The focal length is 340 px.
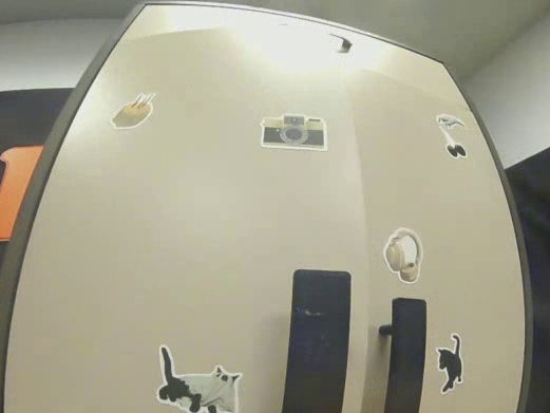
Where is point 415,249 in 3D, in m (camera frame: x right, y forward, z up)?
(0.129, 0.287, -0.039)

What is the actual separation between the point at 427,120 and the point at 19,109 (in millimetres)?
1021

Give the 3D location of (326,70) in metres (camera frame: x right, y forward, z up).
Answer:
(0.071, 0.395, 0.197)

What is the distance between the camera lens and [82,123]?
10.97 inches

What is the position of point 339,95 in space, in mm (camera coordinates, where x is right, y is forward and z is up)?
(78, 371, 147)

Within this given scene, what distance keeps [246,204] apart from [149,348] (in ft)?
0.472

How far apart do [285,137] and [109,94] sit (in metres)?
0.186

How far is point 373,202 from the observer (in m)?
0.300

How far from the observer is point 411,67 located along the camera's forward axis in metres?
0.466

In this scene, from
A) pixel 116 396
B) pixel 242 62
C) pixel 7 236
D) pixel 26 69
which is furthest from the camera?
pixel 26 69

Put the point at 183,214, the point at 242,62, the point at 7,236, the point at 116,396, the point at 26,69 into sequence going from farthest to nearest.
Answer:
the point at 26,69 > the point at 7,236 > the point at 242,62 > the point at 183,214 > the point at 116,396

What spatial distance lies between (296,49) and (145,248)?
1.166 feet

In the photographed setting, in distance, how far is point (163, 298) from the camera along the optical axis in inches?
8.49

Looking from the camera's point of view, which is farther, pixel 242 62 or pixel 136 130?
pixel 242 62

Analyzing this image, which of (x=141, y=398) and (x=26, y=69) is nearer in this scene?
(x=141, y=398)

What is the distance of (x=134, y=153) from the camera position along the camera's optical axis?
0.891 feet

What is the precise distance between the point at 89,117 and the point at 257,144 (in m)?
0.164

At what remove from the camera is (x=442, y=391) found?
23.0cm

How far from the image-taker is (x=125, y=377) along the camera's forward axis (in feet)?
0.592

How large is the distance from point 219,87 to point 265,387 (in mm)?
319

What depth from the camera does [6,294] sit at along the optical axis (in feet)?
0.607

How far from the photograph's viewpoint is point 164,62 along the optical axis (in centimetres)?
34.5
